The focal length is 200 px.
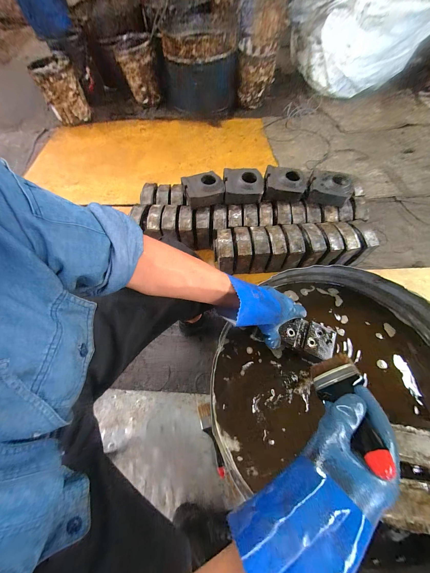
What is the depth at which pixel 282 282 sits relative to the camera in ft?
1.974

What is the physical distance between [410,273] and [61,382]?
138.5 cm

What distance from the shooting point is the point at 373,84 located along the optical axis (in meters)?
1.843

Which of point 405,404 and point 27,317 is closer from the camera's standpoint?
point 27,317

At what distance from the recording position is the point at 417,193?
1347mm

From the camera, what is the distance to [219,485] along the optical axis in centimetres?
64.0

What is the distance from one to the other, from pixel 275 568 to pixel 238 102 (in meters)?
2.499

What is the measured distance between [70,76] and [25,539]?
2703 millimetres

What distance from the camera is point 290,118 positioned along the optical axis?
5.449 feet

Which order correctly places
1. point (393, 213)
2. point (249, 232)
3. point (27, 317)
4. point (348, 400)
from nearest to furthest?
point (27, 317), point (348, 400), point (249, 232), point (393, 213)

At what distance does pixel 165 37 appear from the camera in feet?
4.825

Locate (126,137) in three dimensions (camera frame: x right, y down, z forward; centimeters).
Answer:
(-74.9, -125.4, 172.2)

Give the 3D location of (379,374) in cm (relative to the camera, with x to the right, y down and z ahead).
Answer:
(41.3, 22.1, 51.3)

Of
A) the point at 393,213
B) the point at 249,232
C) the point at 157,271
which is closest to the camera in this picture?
the point at 157,271

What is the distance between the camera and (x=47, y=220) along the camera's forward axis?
210 millimetres

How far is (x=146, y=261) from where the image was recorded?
31.5 centimetres

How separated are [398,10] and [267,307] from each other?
271.0 centimetres

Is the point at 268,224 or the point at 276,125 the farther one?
the point at 276,125

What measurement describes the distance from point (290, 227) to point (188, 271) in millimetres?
755

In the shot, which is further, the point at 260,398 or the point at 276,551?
the point at 260,398

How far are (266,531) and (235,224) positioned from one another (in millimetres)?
935

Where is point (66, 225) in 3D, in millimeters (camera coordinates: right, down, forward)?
(-164, -68, 225)

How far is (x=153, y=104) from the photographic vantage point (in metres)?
1.900
